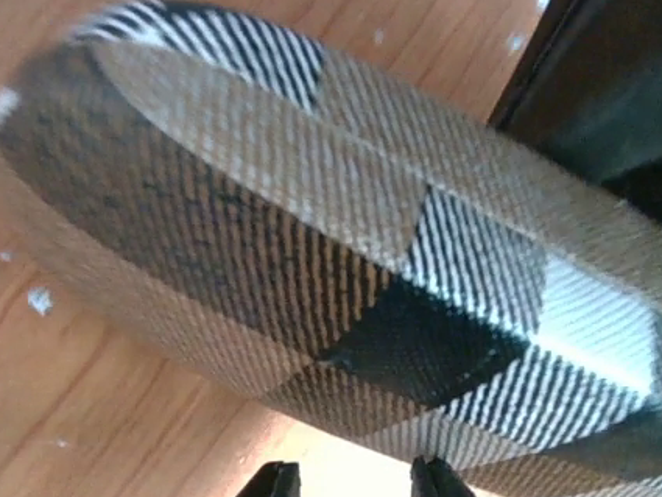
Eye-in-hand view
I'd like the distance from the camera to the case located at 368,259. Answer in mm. 58 mm
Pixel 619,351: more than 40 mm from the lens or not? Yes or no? yes
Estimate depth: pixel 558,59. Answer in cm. 8.2 cm
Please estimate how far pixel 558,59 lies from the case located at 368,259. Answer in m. 0.045 m
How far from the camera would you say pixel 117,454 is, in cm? 11.2 cm
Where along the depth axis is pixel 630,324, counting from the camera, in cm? 6.4 cm
